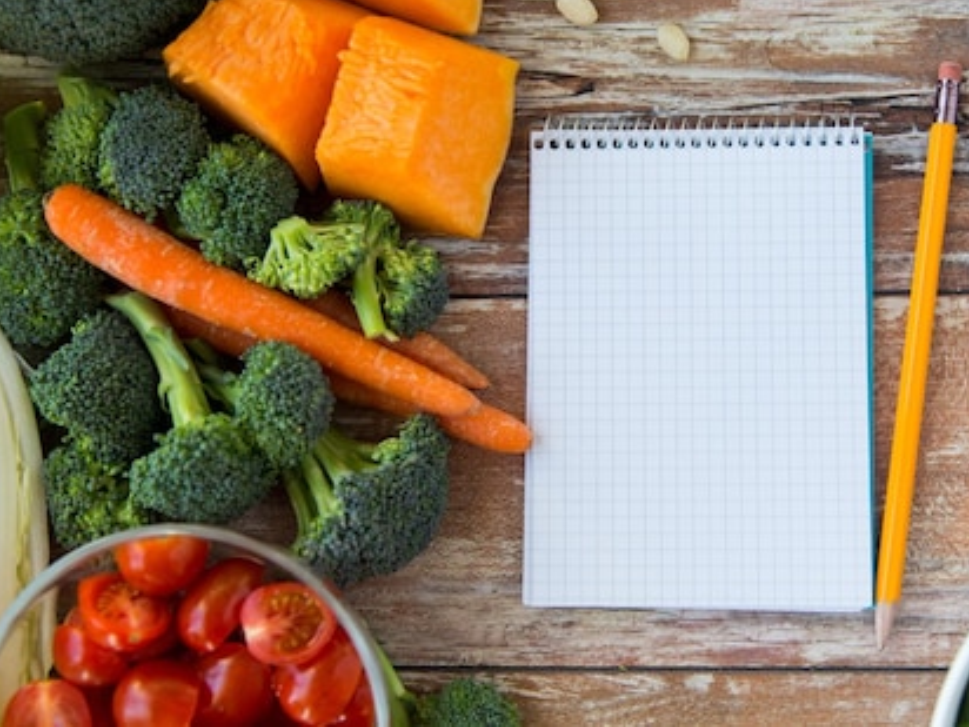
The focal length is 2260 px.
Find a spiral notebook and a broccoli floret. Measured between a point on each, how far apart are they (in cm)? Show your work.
Spiral notebook: pixel (702, 368), depth ≈ 72.8 cm
Broccoli floret: pixel (27, 252), depth ≈ 70.7 cm
Gap across the image ≈ 21.5 cm
Depth gap = 72.8 − 70.7 = 2.1 cm
Straight-line distance = √(gap across the image² + depth gap²) = √(21.5² + 2.1²) = 21.6 cm
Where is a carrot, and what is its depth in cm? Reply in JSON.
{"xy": [238, 297], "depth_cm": 70.9}
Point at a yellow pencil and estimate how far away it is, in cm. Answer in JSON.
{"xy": [918, 349], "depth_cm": 72.0}
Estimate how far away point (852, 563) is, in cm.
71.9
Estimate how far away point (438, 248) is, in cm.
73.7
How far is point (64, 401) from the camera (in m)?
0.693
